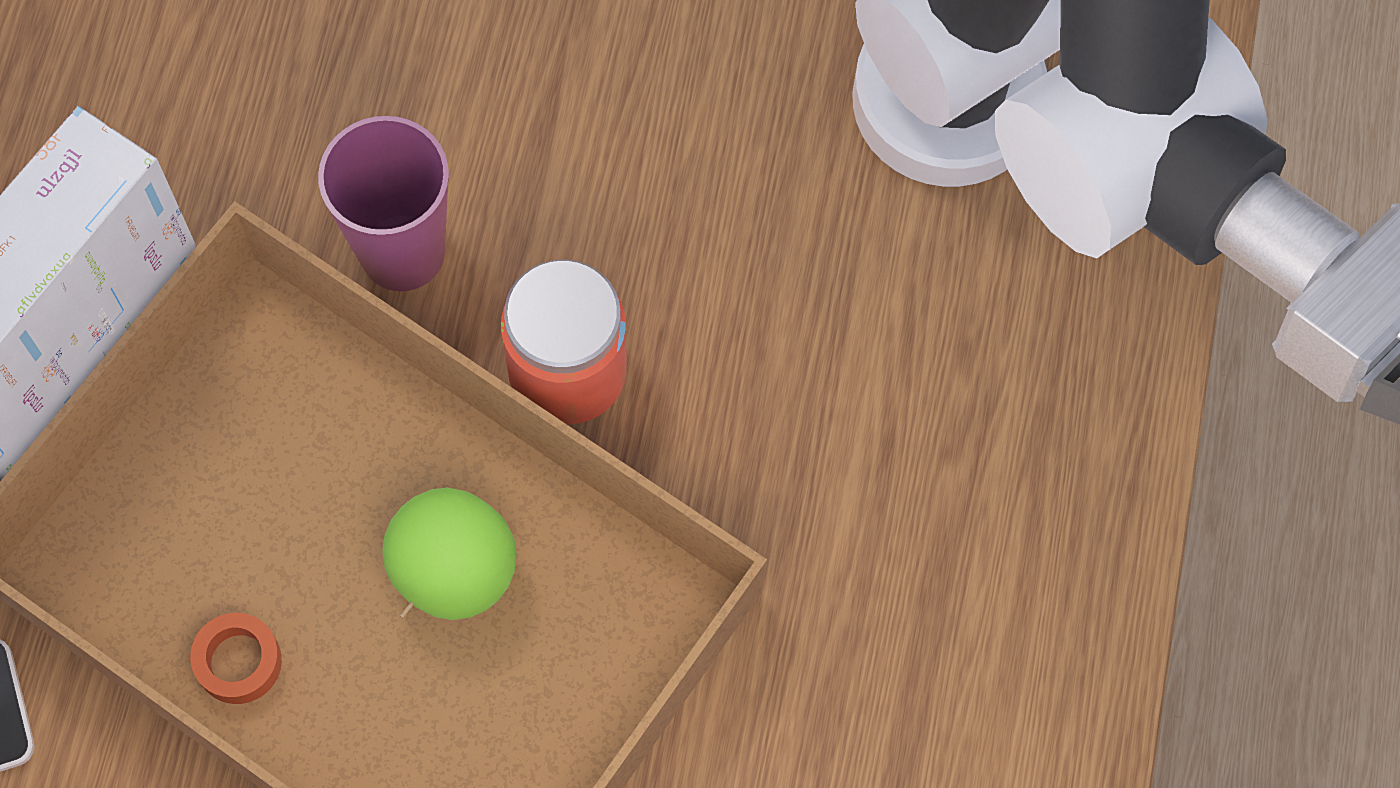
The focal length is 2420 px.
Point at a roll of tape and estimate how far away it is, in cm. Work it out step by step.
Pixel: (217, 636)
Edges: (211, 621), (260, 695)
Span in the image = sqrt((260 - 211)^2 + (695 - 621)^2) = 89 px
Physical span ≈ 5.3 cm
Distance = focal length * physical span / span in the image = 2420 * 5.3 / 89 = 144.1 cm
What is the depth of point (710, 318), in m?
1.49
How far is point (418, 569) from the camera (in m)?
1.36
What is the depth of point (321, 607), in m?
1.42
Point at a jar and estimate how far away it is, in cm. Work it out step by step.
Pixel: (565, 339)
Edges: (503, 343), (625, 340)
Span in the image = sqrt((625 - 503)^2 + (343 - 340)^2) = 122 px
Physical span ≈ 7.1 cm
Distance = focal length * physical span / span in the image = 2420 * 7.1 / 122 = 140.8 cm
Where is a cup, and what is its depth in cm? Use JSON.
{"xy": [389, 194], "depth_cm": 147.7}
